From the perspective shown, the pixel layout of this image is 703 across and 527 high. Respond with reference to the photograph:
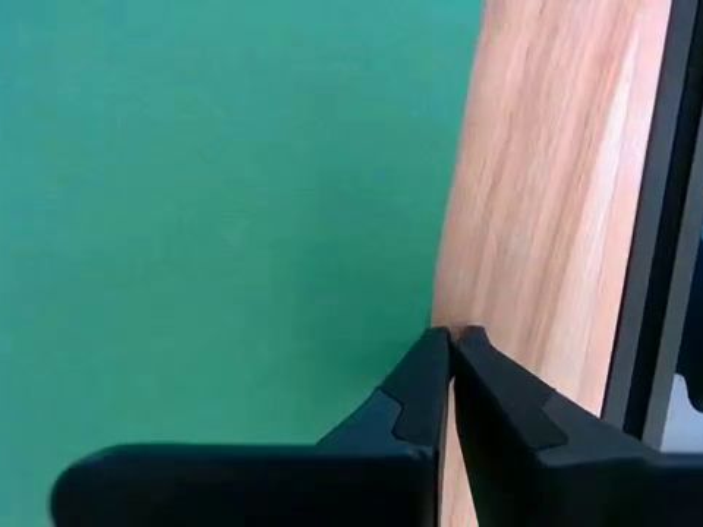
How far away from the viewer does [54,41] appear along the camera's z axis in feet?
0.31

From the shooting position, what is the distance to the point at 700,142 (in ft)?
0.35

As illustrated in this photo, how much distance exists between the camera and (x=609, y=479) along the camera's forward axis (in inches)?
1.43

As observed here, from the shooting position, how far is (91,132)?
9.8 cm

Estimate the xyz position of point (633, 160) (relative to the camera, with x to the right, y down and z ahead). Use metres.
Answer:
(0.065, -0.024, 0.105)

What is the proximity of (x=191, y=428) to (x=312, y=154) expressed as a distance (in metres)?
0.07

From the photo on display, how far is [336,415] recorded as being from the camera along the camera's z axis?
11.0 centimetres

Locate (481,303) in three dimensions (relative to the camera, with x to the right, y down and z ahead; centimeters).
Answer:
(3.0, 0.9, 10.8)

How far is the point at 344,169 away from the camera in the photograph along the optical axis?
10.1cm

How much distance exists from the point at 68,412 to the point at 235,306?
4.3 cm

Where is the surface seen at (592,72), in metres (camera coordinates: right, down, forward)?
(0.053, -0.042, 0.101)

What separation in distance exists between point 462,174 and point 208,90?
5.5 centimetres

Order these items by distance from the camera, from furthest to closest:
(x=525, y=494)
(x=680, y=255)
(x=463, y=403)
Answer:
1. (x=680, y=255)
2. (x=463, y=403)
3. (x=525, y=494)

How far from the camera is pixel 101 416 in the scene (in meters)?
0.11

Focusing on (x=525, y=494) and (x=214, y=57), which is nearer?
(x=525, y=494)

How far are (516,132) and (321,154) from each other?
0.141 feet

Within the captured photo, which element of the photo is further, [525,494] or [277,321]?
[277,321]

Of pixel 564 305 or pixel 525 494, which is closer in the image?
pixel 525 494

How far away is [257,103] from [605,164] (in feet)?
0.26

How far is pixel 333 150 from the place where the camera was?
0.330 ft

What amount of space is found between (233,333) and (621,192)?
0.310 ft

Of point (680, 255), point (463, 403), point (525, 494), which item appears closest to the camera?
point (525, 494)

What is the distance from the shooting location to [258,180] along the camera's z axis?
0.10 m
